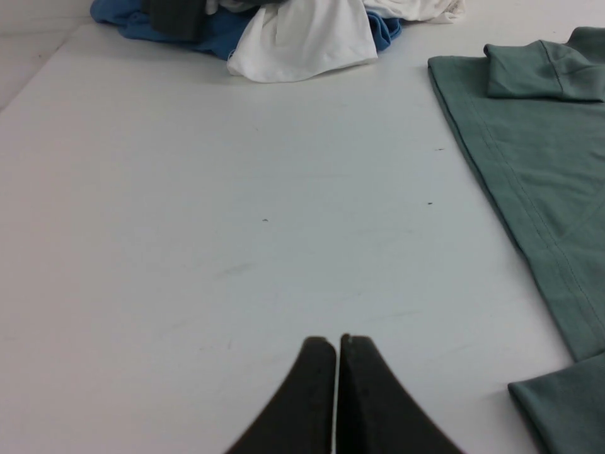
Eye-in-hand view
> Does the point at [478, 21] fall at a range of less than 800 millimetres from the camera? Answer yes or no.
yes
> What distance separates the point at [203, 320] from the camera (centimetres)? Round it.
31 centimetres
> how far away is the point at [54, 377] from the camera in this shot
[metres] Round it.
0.29 metres
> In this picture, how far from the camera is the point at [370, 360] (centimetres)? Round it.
10 centimetres
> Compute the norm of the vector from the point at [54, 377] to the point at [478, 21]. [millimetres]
539 millimetres
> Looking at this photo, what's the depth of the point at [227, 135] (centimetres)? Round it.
47 centimetres
